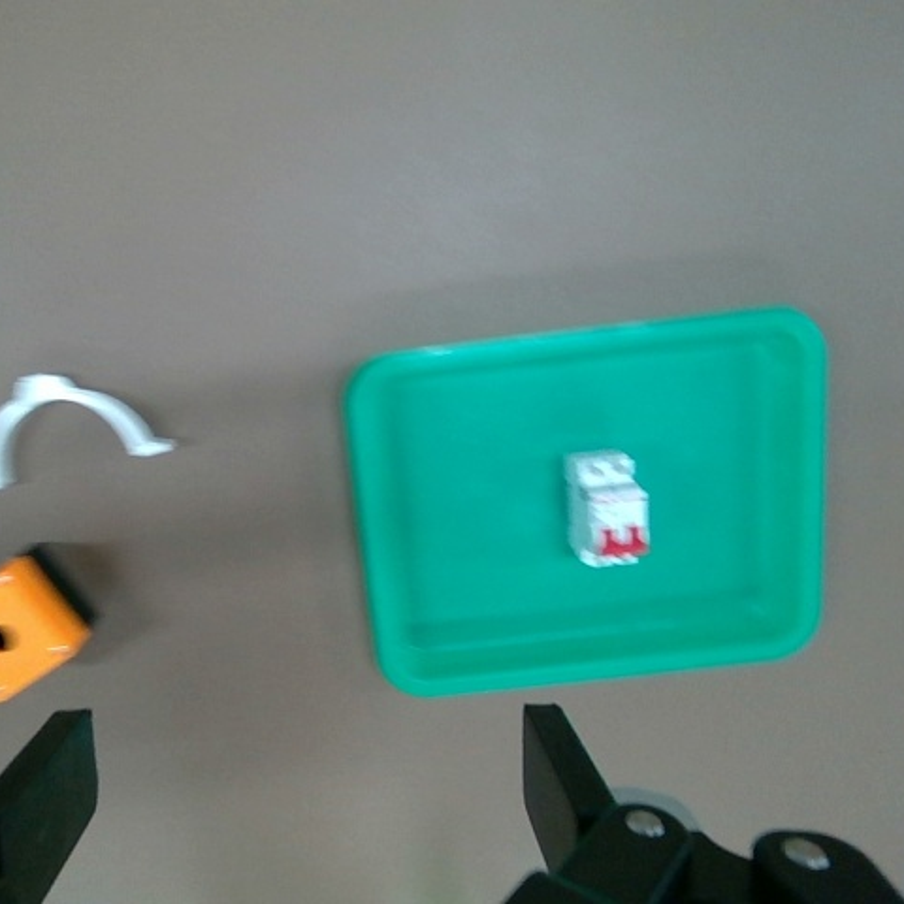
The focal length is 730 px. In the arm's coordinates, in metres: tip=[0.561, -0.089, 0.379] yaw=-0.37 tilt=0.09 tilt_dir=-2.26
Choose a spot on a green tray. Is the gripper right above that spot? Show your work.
Green tray: at (392, 545)
Spot straight below the gripper: (351, 435)
Offset right in the image ≈ 0.030 m
Offset up in the image ≈ -0.085 m
Image right, in the arm's axes = (cos(yaw), sin(yaw)) = (cos(-0.37), sin(-0.37)) = (0.932, -0.362)
Image up, in the arm's axes = (-sin(yaw), cos(yaw)) = (0.362, 0.932)
Move = offset right · image right + offset up · image up = 0.030 · (0.932, -0.362) + (-0.085) · (0.362, 0.932) = (-0.003, -0.090) m
Target = tip + move = (0.561, -0.089) + (-0.003, -0.090) = (0.558, -0.179) m
Distance to move = √((-0.003)² + (-0.090)²) = 0.090 m
Lined up (within 0.02 m)? 0.090 ≥ 0.02, so no
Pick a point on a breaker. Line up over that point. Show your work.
Breaker: at (609, 509)
Spot straight below the gripper: (351, 435)
Offset right in the image ≈ 0.172 m
Offset up in the image ≈ -0.044 m
Image right, in the arm's axes = (cos(yaw), sin(yaw)) = (cos(-0.37), sin(-0.37)) = (0.932, -0.362)
Image up, in the arm's axes = (-sin(yaw), cos(yaw)) = (0.362, 0.932)
Move = offset right · image right + offset up · image up = 0.172 · (0.932, -0.362) + (-0.044) · (0.362, 0.932) = (0.144, -0.103) m
Target = tip + move = (0.561, -0.089) + (0.144, -0.103) = (0.705, -0.192) m
Distance to move = √(0.144² + (-0.103)²) = 0.177 m
Lined up before the move (within 0.02 m)? 0.177 ≥ 0.02, so no
